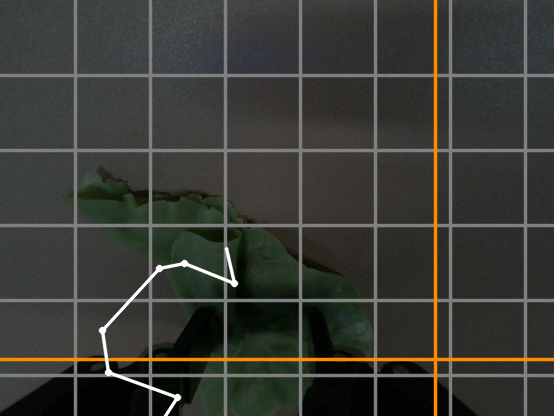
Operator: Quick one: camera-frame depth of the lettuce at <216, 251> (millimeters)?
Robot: 123
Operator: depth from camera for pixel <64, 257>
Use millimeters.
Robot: 155
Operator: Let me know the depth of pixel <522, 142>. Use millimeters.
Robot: 115
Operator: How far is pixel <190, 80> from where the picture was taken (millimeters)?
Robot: 116
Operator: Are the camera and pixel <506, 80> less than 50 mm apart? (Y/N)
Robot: N
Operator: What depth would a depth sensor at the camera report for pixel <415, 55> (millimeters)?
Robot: 107
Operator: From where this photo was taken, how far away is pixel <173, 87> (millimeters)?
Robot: 118
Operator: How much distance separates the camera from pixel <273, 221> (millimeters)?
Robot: 136
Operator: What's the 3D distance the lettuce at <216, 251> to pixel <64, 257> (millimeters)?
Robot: 83
